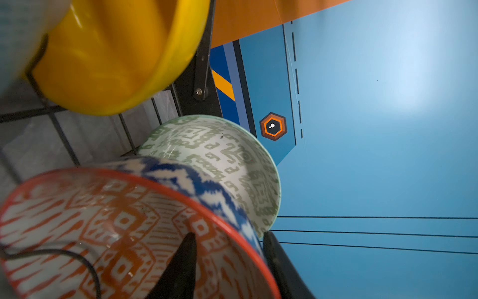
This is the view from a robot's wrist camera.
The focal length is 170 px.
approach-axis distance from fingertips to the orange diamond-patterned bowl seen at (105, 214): 1.1cm
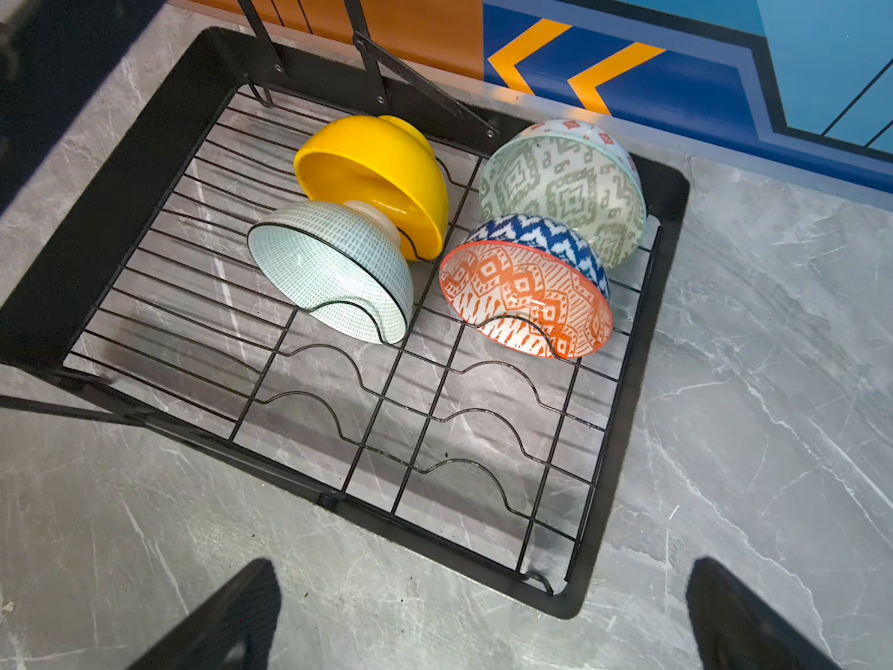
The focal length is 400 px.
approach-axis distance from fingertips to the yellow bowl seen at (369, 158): 20.3cm
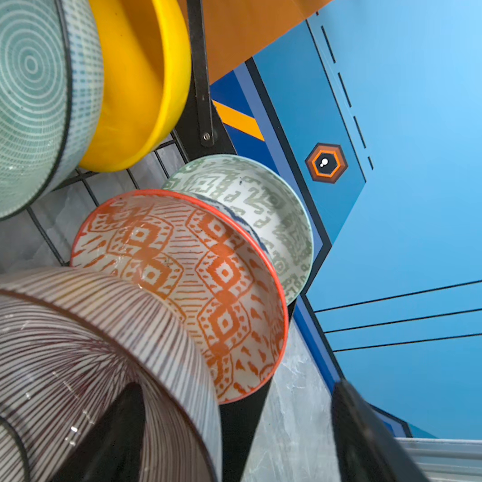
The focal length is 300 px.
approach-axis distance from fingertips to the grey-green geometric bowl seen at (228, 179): 16.6cm
